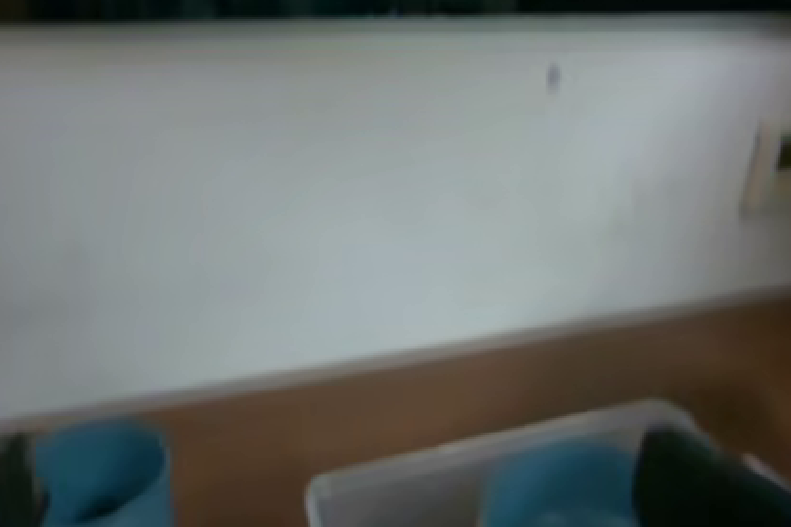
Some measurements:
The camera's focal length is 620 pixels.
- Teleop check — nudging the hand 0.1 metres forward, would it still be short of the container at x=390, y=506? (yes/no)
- yes
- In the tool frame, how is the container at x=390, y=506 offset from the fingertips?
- right: 1.3 inches, down: 11.5 inches, forward: 9.6 inches
